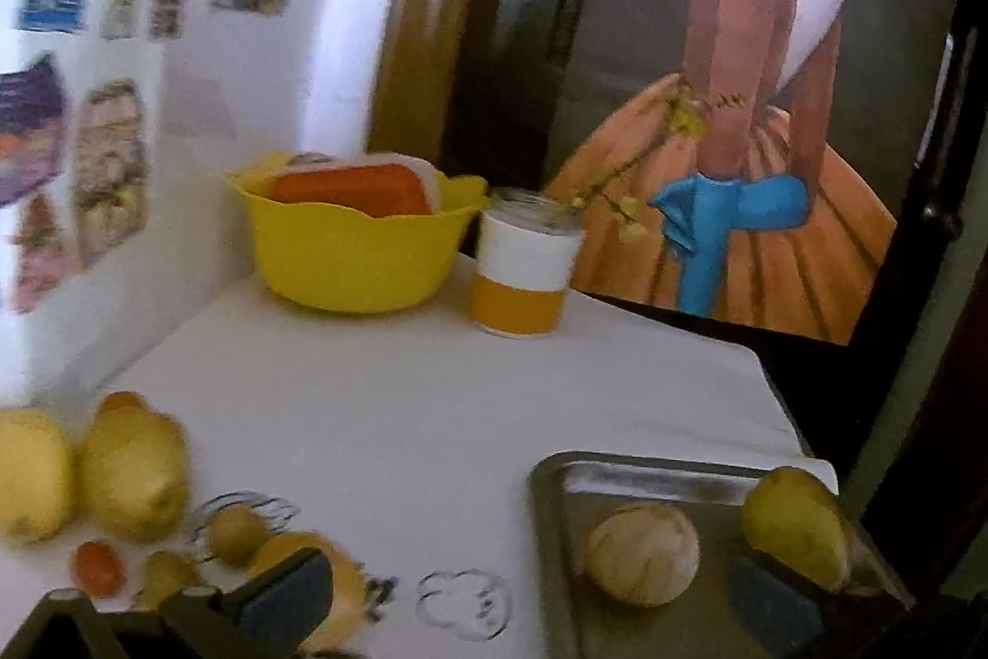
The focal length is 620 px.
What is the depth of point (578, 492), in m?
0.345
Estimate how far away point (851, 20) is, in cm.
70.6
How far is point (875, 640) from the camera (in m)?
0.077
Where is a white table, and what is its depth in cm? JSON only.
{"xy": [400, 410], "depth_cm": 38.1}
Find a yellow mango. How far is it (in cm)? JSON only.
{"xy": [797, 531], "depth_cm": 28.7}
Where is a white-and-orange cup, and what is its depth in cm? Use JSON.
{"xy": [526, 276], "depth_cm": 47.6}
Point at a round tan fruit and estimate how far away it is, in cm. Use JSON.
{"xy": [643, 552], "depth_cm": 26.2}
